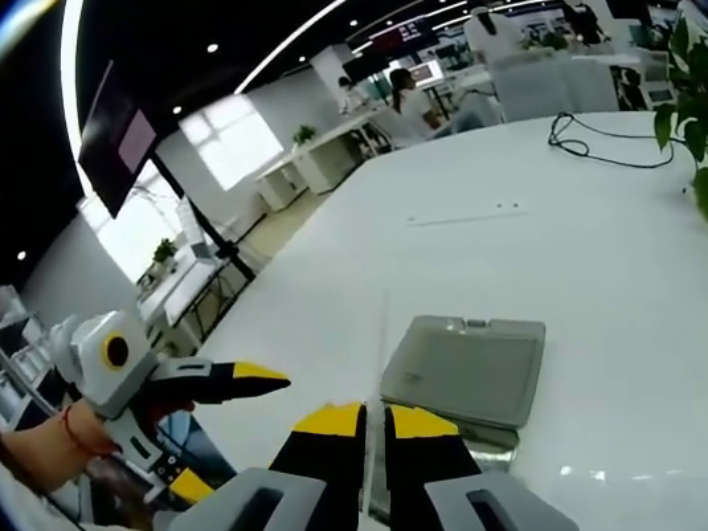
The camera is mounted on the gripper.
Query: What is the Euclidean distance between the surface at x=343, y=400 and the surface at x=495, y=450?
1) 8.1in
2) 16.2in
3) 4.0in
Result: 1) 8.1in
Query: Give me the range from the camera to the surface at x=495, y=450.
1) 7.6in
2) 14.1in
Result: 1) 7.6in
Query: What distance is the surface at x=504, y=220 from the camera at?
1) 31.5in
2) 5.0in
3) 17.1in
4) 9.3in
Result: 3) 17.1in
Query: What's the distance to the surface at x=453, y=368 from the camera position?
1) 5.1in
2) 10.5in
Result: 2) 10.5in
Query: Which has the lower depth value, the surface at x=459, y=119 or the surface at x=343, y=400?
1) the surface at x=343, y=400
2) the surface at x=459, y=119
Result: 1) the surface at x=343, y=400
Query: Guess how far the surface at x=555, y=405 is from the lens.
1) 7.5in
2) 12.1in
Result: 1) 7.5in
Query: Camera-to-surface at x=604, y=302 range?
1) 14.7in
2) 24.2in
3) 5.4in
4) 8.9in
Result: 4) 8.9in
